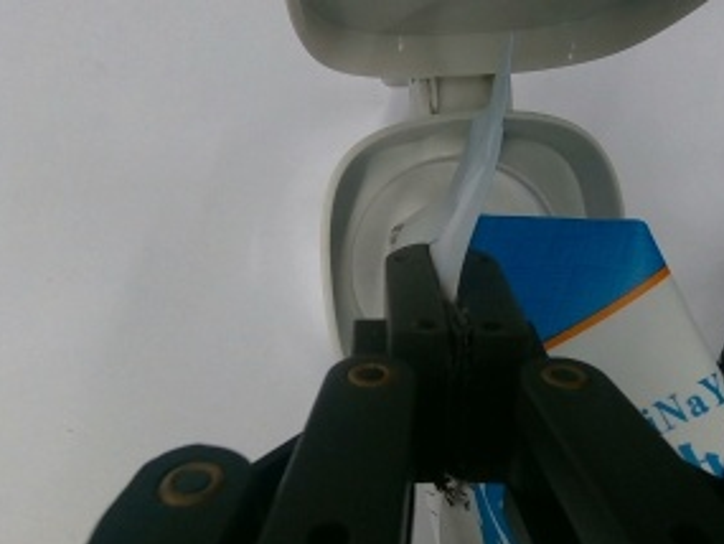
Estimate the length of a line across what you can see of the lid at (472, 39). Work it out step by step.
Actual span ≈ 6.9 cm
Edges: (301, 39), (643, 39)
Span in pixels = 643 - 301 = 342 px
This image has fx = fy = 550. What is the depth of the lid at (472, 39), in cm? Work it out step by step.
Depth = focal length * actual span / span in pixels = 550 * 6.9 / 342 = 11.1 cm
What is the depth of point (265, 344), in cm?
22.9
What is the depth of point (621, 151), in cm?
23.9
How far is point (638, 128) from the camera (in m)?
0.238
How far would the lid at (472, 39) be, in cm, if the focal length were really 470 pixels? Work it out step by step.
Depth = focal length * actual span / span in pixels = 470 * 6.9 / 342 = 9.5 cm
